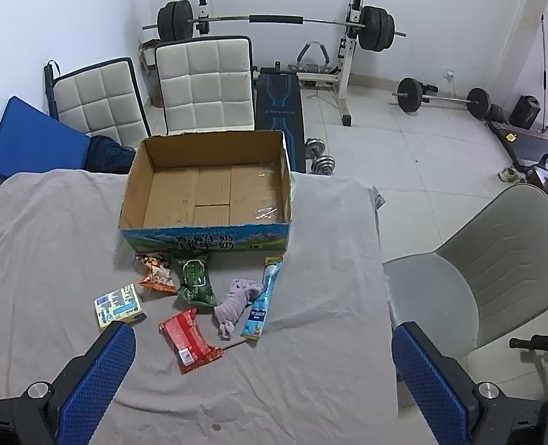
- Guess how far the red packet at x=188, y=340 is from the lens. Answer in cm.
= 50.1
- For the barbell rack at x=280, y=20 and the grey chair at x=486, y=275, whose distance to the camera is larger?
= barbell rack
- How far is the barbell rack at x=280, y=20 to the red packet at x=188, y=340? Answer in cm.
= 187.2
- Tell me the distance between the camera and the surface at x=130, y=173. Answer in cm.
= 60.3
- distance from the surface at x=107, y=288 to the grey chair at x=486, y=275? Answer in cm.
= 107.7
